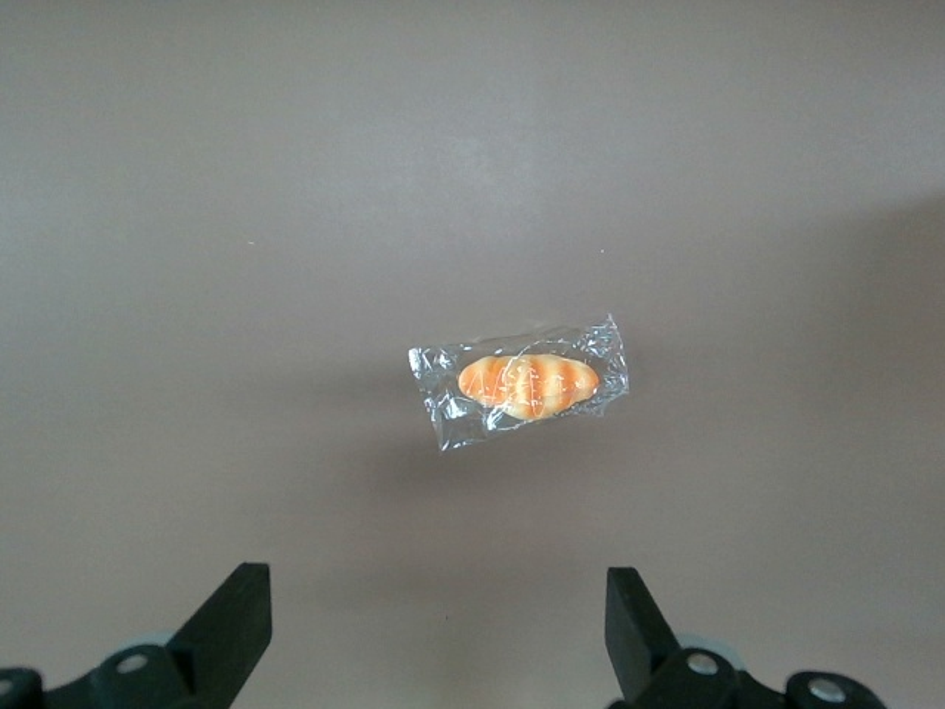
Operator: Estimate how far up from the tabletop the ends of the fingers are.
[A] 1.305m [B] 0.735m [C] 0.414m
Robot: [C] 0.414m
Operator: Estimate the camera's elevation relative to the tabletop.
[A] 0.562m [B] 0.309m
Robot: [A] 0.562m
